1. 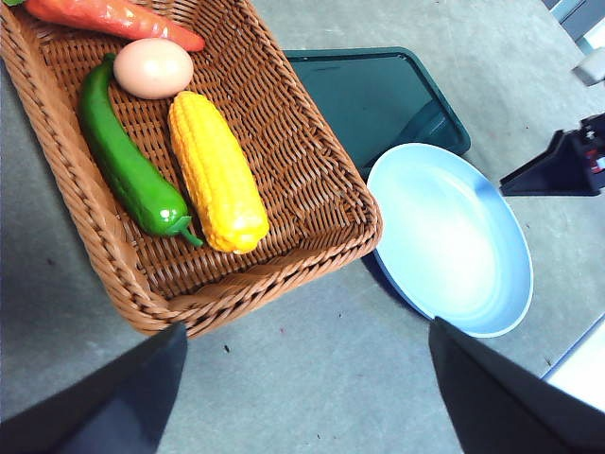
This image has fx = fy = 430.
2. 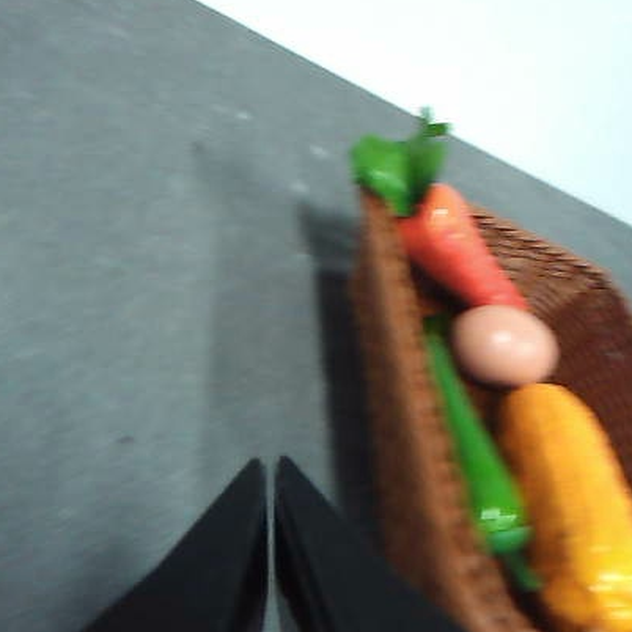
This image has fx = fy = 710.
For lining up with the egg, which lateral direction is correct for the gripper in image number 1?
left

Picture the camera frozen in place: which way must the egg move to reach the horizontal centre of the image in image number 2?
left

